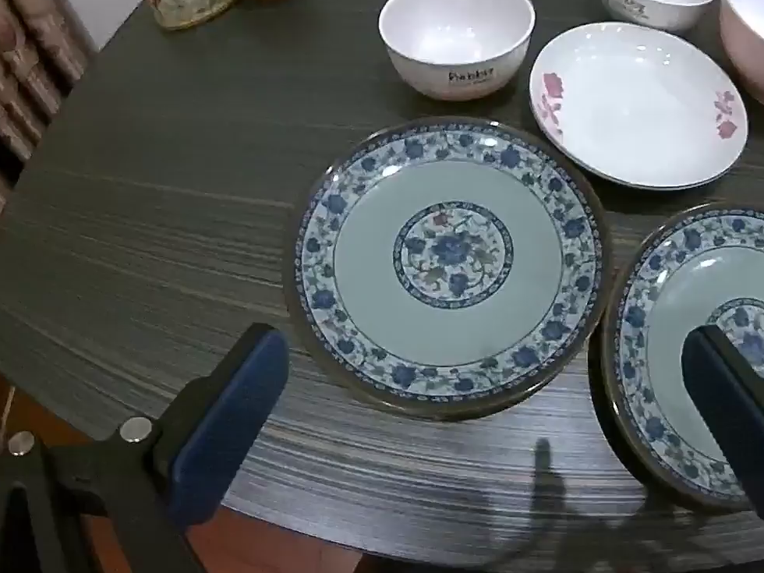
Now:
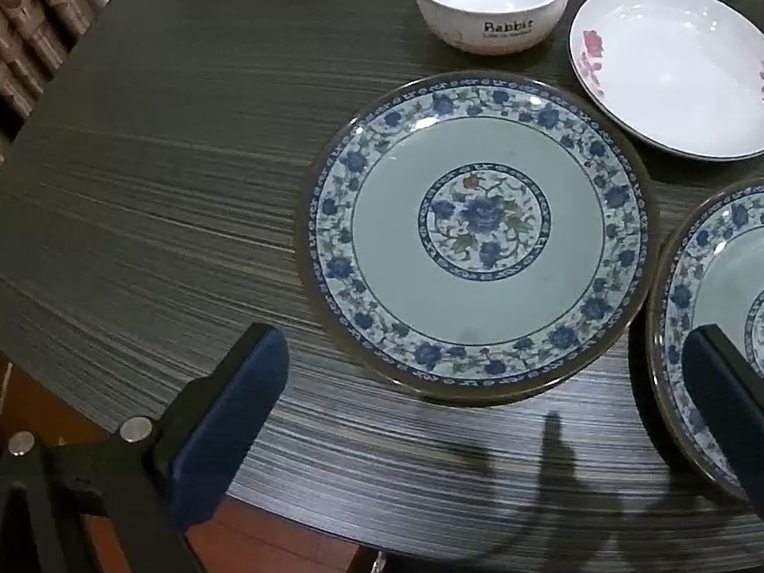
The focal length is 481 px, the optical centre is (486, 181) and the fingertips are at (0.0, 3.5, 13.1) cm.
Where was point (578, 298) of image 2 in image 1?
[539, 321]
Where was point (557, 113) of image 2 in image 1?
[518, 153]
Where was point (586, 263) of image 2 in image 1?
[546, 289]
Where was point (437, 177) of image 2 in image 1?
[410, 216]
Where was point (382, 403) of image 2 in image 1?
[363, 420]
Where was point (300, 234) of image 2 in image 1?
[287, 270]
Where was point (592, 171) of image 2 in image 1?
[551, 206]
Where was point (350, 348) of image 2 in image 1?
[334, 371]
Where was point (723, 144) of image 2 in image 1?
[676, 173]
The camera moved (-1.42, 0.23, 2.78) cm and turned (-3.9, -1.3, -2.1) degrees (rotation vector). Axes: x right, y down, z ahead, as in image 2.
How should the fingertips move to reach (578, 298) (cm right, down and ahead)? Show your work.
Match in image 1: (539, 321)
Lens distortion: too large to triangulate
Depth by eye: about 23.7 cm
Right of the camera: about 4.7 cm
Down from the camera: about 6.0 cm
Offset = (right, down, depth) - fingertips = (4.7, 6.0, 23.7) - (0.0, 3.5, 13.1) = (4.7, 2.5, 10.6) cm
Between the fingers? no
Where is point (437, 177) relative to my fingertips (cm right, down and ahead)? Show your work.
Match in image 1: (410, 216)
Lens distortion: too large to triangulate
Depth by eye: about 27.8 cm
Right of the camera = (x - centre x) * depth / focal length = (437 - 486) * 27.8 / 481 = -2.8 cm
Down from the camera = (y - centre y) * depth / focal length = (177 - 181) * 27.8 / 481 = -0.2 cm
Offset = (right, down, depth) - fingertips = (-2.8, -0.2, 27.8) - (0.0, 3.5, 13.1) = (-2.8, -3.7, 14.7) cm
Between the fingers? no
